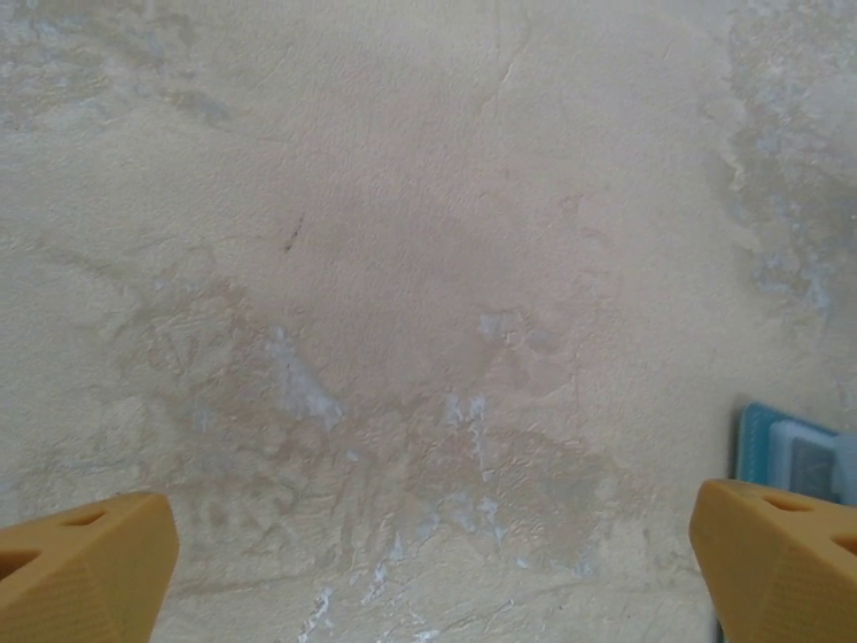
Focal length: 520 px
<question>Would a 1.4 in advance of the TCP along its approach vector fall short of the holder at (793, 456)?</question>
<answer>yes</answer>
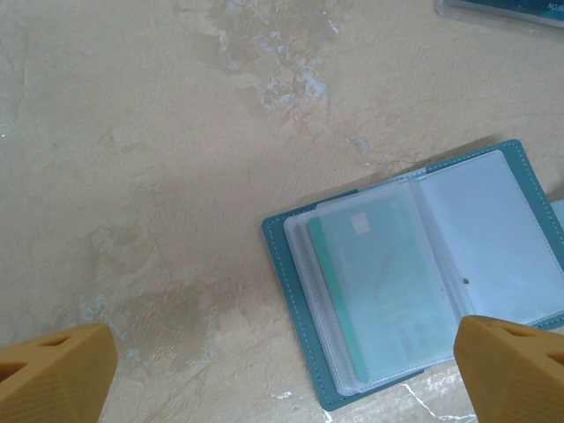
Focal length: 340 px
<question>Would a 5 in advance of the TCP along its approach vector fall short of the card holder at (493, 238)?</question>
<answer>no</answer>
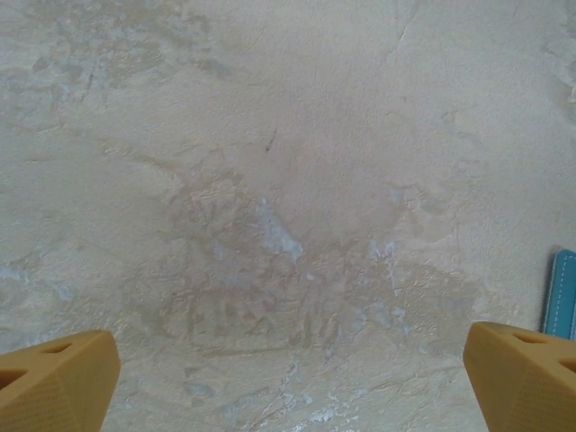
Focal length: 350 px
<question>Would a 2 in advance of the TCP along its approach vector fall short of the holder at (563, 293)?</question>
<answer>yes</answer>
